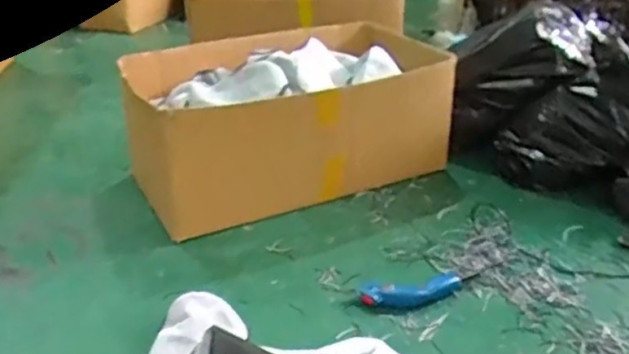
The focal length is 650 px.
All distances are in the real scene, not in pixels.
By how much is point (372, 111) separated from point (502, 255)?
18.58 inches

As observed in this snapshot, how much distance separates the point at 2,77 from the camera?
7.399 ft

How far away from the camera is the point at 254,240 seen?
4.786ft

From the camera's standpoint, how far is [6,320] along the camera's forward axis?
47.17 inches

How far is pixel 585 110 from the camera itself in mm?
1570

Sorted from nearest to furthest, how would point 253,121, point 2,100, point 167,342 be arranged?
point 167,342 < point 253,121 < point 2,100

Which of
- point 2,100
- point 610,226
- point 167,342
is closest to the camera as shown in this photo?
point 167,342

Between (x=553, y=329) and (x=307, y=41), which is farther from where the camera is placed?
(x=307, y=41)

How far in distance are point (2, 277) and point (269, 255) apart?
1.786 ft

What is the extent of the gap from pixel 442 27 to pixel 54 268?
1.86 metres

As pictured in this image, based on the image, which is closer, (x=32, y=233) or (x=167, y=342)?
(x=167, y=342)

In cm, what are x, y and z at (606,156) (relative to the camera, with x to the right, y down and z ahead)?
(70.8, -4.9, 156.3)

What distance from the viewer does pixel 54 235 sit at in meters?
1.44

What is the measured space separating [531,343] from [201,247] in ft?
2.32

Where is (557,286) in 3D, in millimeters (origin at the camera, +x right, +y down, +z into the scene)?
(500, 224, 1327)

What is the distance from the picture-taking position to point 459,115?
1.76 m

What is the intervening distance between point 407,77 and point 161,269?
742 millimetres

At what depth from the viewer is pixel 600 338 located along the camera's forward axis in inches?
46.92

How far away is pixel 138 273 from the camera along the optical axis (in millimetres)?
1346

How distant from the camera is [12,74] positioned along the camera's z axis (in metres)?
2.29

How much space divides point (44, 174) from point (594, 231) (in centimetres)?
135.6

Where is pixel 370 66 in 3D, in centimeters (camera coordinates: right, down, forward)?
(14.2, -28.0, 163.0)
